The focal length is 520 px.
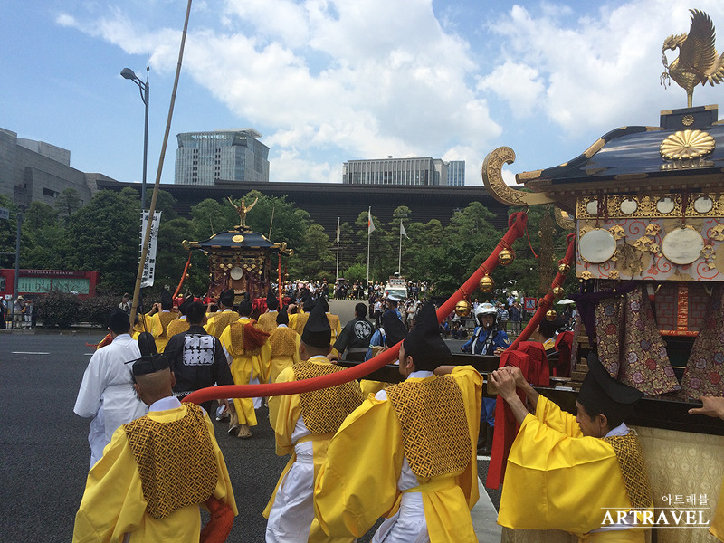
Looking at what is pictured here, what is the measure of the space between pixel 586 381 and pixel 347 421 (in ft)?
3.57

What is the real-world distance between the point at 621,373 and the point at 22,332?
21.1 metres

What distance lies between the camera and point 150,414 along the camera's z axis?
240 cm

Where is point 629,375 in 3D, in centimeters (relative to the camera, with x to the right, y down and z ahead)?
(168, 65, 323)

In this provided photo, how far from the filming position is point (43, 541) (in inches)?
143

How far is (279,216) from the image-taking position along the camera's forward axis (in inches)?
1293

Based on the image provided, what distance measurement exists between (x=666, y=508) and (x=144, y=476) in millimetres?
2464

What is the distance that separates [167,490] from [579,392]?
6.21ft

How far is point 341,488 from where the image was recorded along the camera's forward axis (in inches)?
92.4

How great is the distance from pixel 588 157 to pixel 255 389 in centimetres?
249

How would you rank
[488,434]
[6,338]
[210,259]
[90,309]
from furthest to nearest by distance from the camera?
[90,309], [6,338], [210,259], [488,434]

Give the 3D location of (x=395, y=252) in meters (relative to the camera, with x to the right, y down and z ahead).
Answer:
(2.78, -1.52, 42.19)

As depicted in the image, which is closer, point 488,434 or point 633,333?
point 633,333

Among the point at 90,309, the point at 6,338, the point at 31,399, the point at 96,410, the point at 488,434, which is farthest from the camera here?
the point at 90,309

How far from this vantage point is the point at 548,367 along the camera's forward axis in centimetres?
457

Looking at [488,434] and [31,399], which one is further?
[31,399]

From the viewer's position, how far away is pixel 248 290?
12766mm

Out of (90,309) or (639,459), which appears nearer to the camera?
(639,459)

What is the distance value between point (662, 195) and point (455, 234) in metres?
32.2

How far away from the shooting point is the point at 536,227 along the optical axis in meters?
24.4

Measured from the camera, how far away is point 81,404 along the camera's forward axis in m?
3.85

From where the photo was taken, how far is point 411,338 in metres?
2.54

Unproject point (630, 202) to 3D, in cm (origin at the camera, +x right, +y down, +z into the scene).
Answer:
(166, -43, 320)
